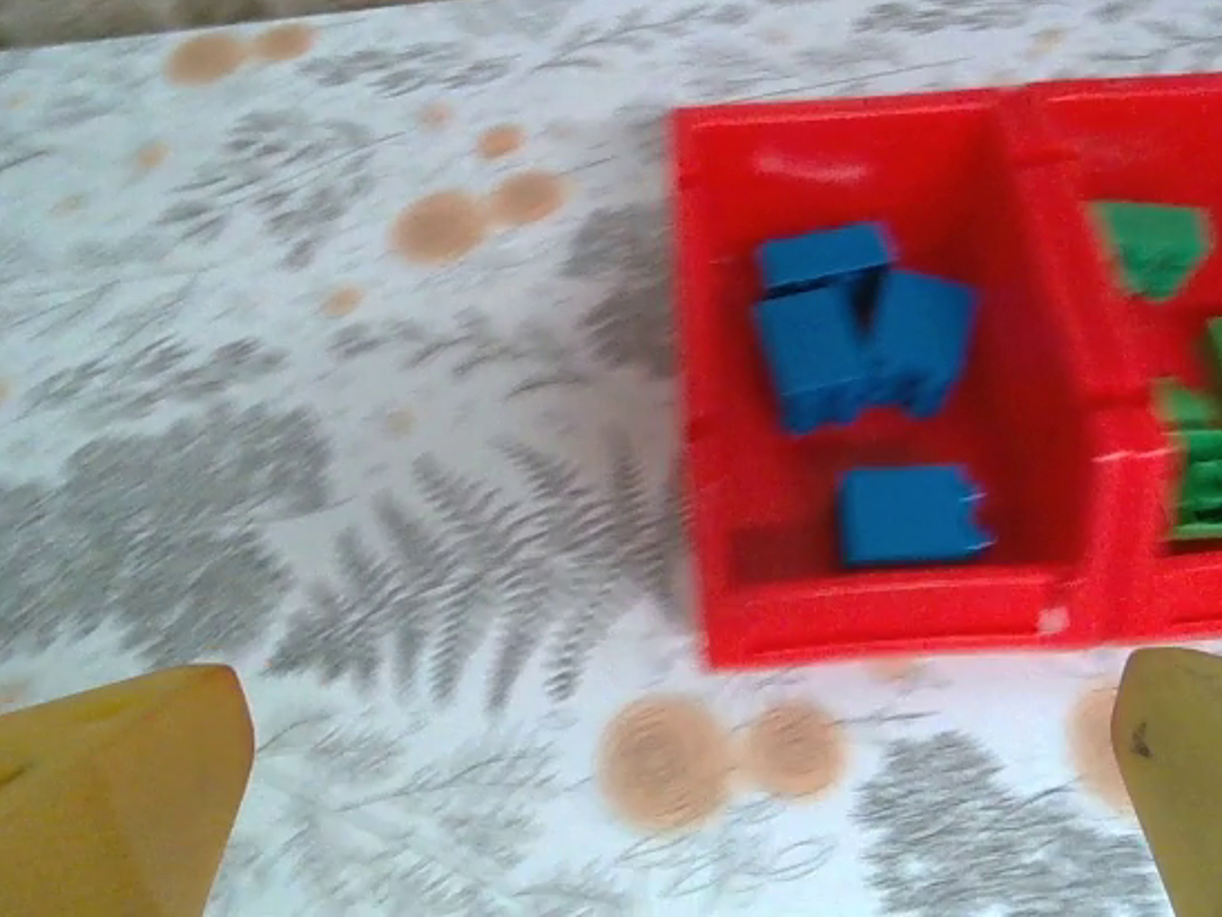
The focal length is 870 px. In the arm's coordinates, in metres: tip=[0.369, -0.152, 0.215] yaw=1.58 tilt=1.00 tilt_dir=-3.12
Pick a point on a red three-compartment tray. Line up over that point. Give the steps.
Red three-compartment tray: pixel (980, 179)
Going straight down, the gripper lands at: (698, 838)
Error right in the image ~ 0.107 m
Error up in the image ~ 0.201 m
Image right, in the arm's axes = (cos(yaw), sin(yaw)) = (cos(1.58), sin(1.58)) = (-0.009, 1.000)
Image up, in the arm's axes = (-sin(yaw), cos(yaw)) = (-1.000, -0.009)
Move = error right * image right + error up * image up = 0.107 * (-0.009, 1.000) + 0.201 * (-1.000, -0.009) = (-0.202, 0.105) m
New position = tip + move = (0.369, -0.152) + (-0.202, 0.105) = (0.167, -0.047) m
Distance to move = sqrt((-0.202)**2 + 0.105**2) = 0.228 m
Lined up already (within 0.02 m)? 0.228 >= 0.02, so no
